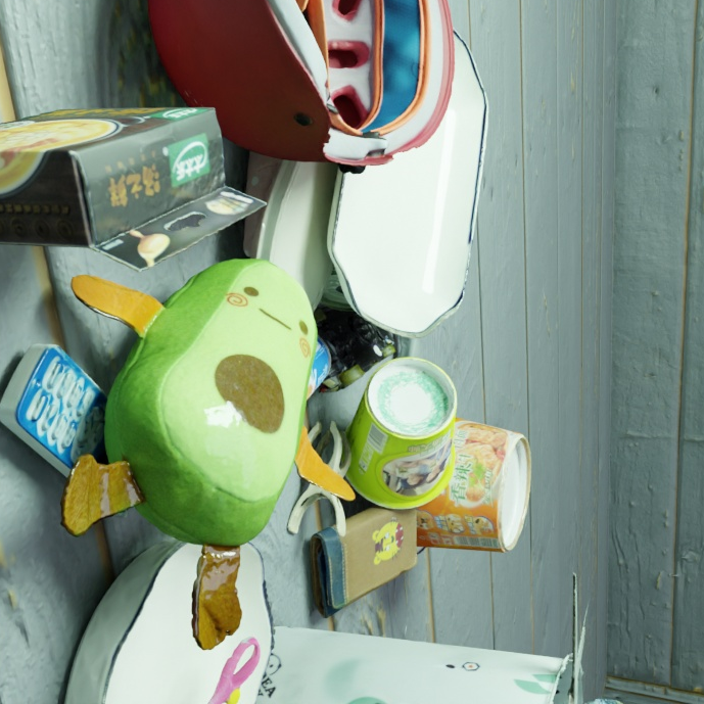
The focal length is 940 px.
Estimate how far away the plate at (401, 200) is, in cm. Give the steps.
Opposite edges: (455, 34), (405, 337)
Physical size: about 24.6 cm
Apparent size = sqrt((455 - 405)^2 + (337 - 34)^2) = 307 px
Depth = focal length * physical size / apparent size = 940 * 24.6 / 307 = 75.3 cm
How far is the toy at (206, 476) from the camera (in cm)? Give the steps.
Opposite edges: (211, 265), (211, 649)
Physical size: about 22.7 cm
Apparent size = 649 - 265 = 384 px
Depth = focal length * physical size / apparent size = 940 * 22.7 / 384 = 55.6 cm
